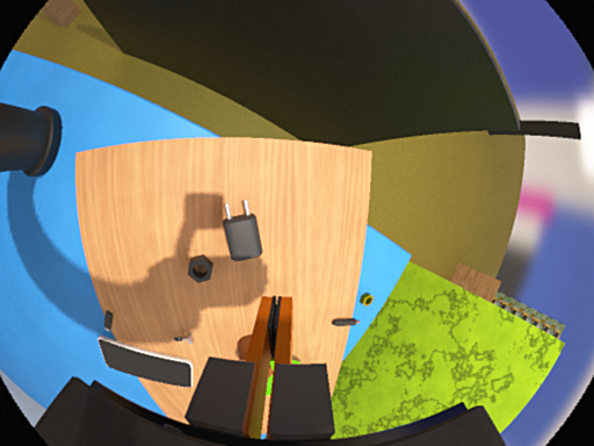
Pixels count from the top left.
1. Which one is closer to the lens, the spot at pixel (408, 106) or the plug at (243, 235), in this image? Tell me briefly.
Going with the plug at (243, 235).
2. Distance of the phone at (146, 362) from the lens, in mm? A rough figure will do. Tell me briefly.
Looks like 199 millimeters.
3. How far does the phone at (146, 362) sit from the plug at (243, 235), in mm? A rough figure will do. Tell me briefly.
Somewhere around 258 millimeters.
4. How far off is the nut at (198, 274) from whoever took this picture, in mm? A rough figure will do. Tell me briefly.
Approximately 206 millimeters.
